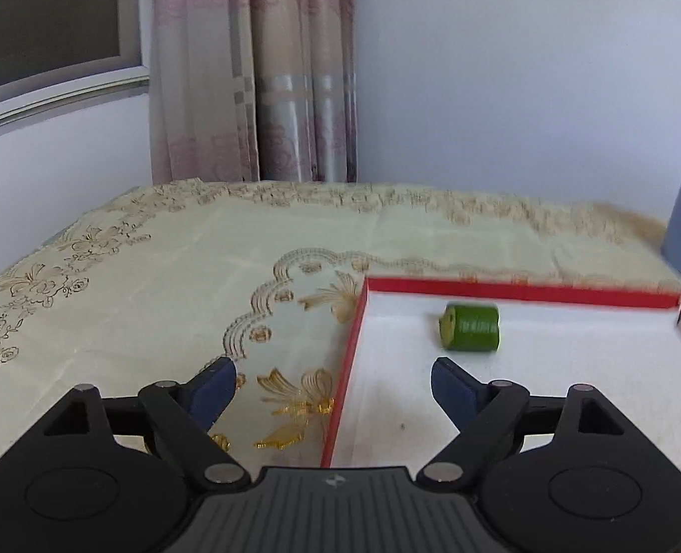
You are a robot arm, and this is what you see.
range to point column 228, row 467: 6 centimeters
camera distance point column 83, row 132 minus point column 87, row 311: 38 centimeters
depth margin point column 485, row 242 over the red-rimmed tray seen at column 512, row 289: 13 centimeters
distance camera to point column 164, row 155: 81 centimeters
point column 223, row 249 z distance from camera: 40 centimeters
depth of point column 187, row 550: 4 centimeters
